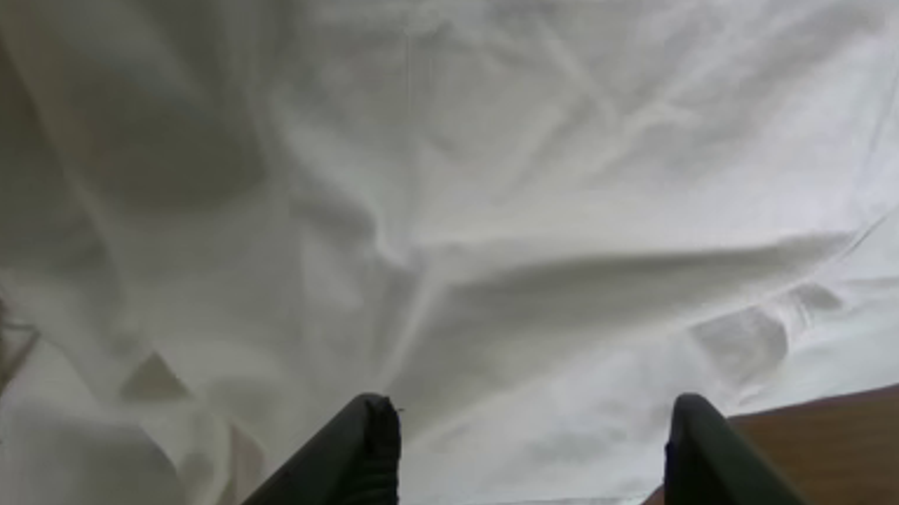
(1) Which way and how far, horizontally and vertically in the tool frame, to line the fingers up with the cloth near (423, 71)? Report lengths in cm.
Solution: left by 1.8 centimeters, up by 2.2 centimeters
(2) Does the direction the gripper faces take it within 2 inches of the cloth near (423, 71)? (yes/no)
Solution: yes
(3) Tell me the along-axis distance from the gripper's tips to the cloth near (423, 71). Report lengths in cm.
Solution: 7.3 centimeters
